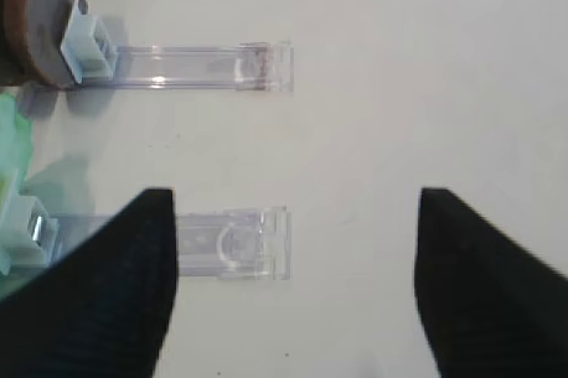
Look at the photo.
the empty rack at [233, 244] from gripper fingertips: 19.2 centimetres
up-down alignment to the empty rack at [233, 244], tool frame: down 11.1 centimetres
